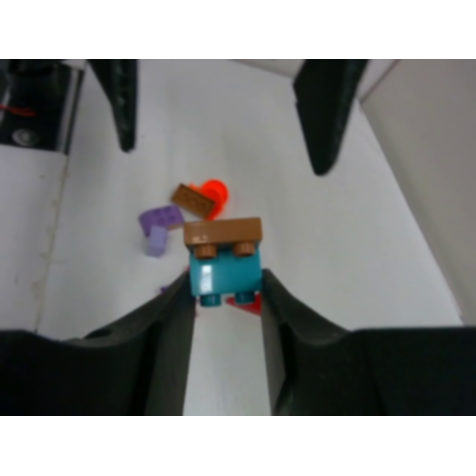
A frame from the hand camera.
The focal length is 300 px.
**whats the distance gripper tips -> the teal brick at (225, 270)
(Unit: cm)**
Distance from the claw tips to the teal brick at (225, 270) is estimated at 2.0 cm.

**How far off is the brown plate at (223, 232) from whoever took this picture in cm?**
Along the camera's viewing axis, the brown plate at (223, 232) is 11.9 cm out.

